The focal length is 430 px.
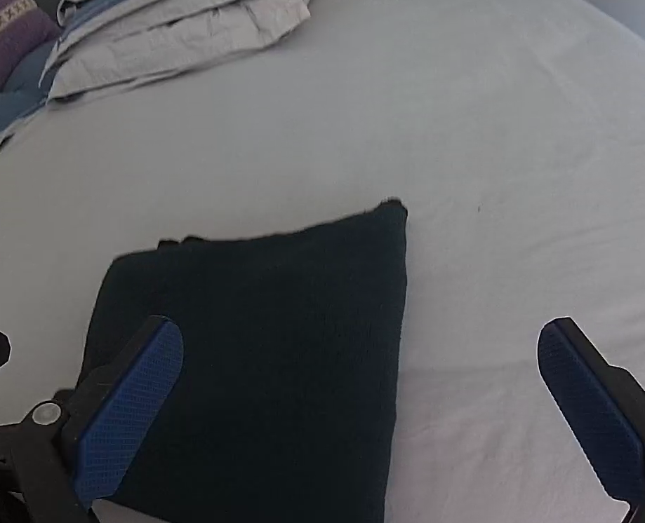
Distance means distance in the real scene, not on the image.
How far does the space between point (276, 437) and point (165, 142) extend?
1.716 feet

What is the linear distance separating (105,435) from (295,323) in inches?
9.05

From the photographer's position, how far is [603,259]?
0.331 metres

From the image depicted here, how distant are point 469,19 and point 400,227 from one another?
2.321 feet

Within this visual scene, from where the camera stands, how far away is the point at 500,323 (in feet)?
1.032

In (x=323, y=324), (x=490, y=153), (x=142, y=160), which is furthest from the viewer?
(x=142, y=160)

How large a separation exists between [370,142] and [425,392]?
344 millimetres

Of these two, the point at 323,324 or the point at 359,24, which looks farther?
the point at 359,24

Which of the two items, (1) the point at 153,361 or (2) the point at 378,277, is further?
(2) the point at 378,277

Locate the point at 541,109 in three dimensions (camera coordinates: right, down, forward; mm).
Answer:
(307, -207, 518)

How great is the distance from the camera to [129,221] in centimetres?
49.8

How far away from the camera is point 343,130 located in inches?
22.10

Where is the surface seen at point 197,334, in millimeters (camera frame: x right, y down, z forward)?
(-92, 56, 305)

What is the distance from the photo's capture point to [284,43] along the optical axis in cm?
85.9

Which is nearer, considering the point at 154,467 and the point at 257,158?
the point at 154,467

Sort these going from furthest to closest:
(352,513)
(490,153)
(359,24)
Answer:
(359,24) > (490,153) > (352,513)

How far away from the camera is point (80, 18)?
0.801 meters

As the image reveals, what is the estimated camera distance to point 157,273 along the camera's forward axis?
1.147 feet

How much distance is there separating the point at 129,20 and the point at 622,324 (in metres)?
1.055

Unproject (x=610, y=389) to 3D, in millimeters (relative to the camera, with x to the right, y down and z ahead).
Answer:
(59, 30, 74)

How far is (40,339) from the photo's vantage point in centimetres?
38.5

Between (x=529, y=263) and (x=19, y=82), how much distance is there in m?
1.343

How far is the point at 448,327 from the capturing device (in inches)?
12.66
